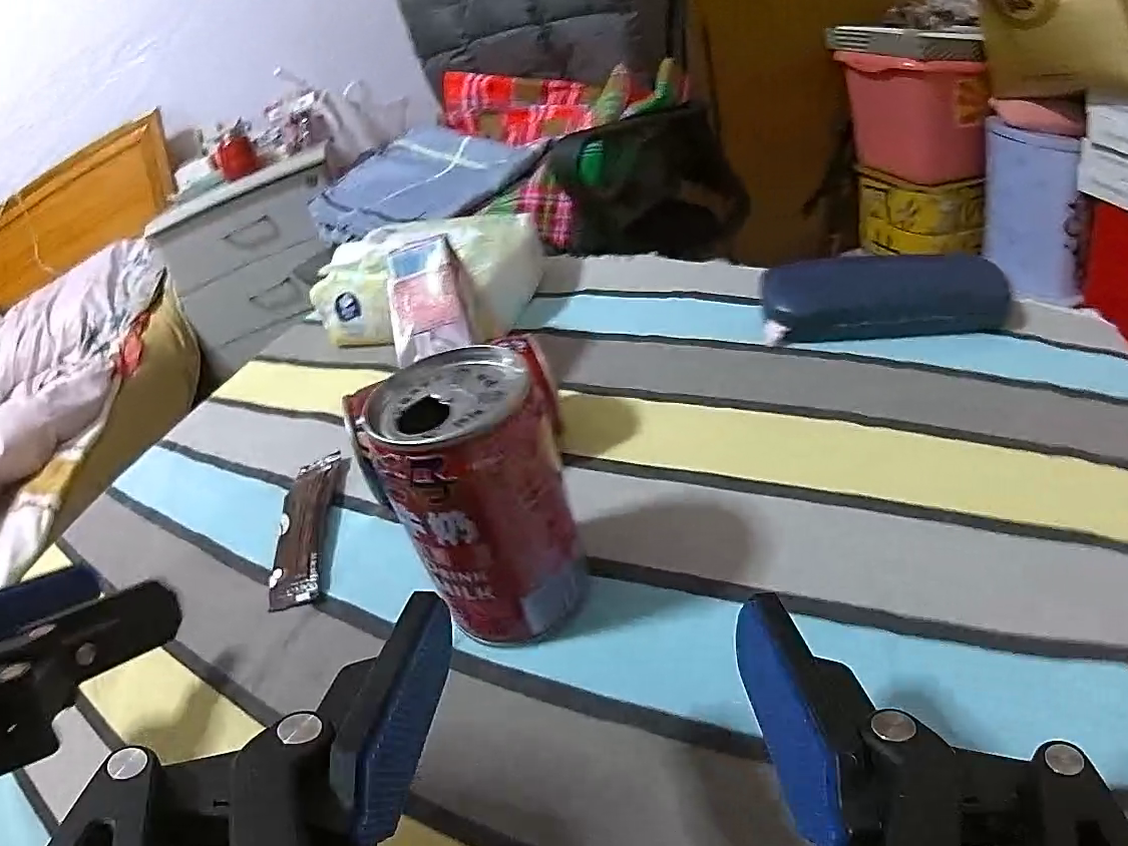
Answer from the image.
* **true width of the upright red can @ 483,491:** 4.6 centimetres
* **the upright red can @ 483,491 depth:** 15.7 centimetres
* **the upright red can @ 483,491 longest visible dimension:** 9.2 centimetres
